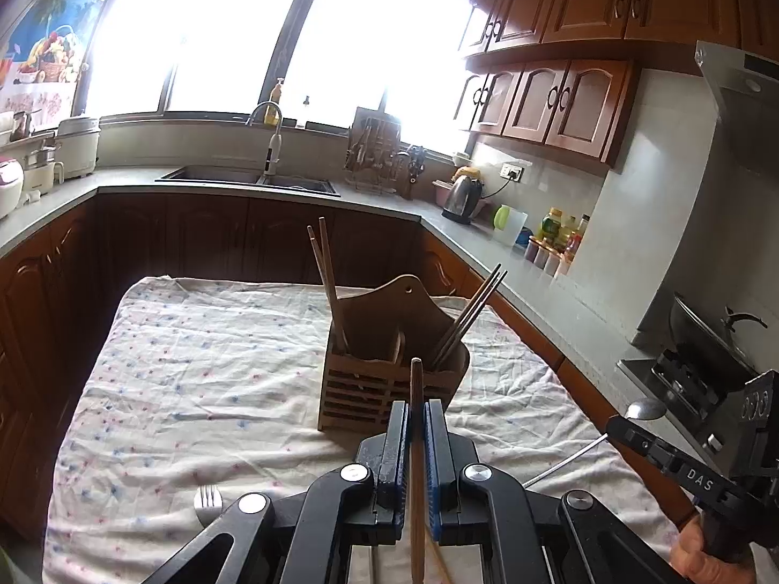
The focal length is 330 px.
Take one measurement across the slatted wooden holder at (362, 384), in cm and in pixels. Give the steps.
Real size ≈ 20.1 cm
Edges: (328, 427), (417, 277)
Apparent size = √((417 - 328)² + (427 - 277)²) = 174 px
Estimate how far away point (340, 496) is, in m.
0.07
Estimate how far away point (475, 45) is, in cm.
126.0
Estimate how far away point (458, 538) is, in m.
0.07
